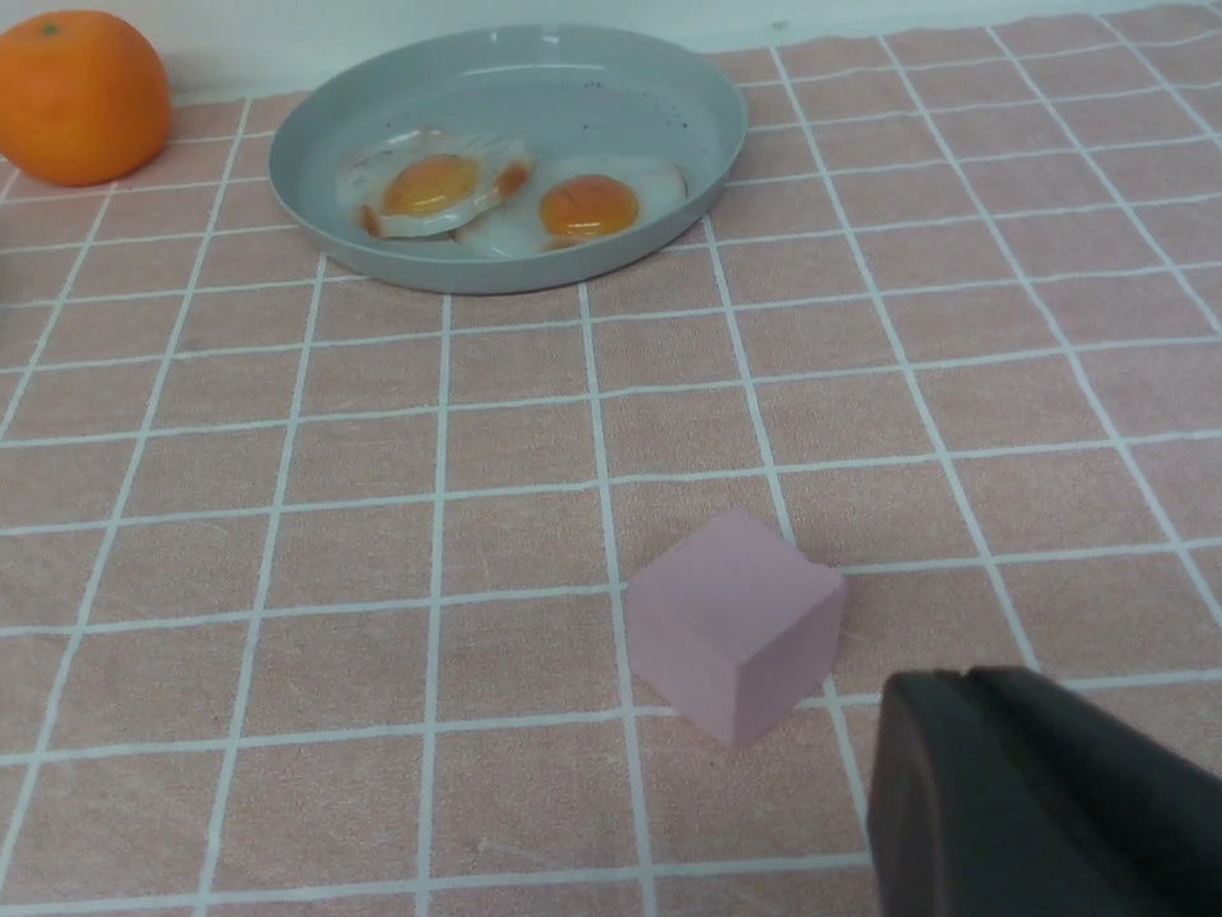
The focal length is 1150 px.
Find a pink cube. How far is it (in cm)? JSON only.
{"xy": [736, 603], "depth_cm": 25.0}
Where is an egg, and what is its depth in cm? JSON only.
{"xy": [424, 180], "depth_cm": 44.8}
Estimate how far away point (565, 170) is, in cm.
45.3
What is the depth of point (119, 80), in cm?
47.5
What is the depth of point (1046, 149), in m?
0.442
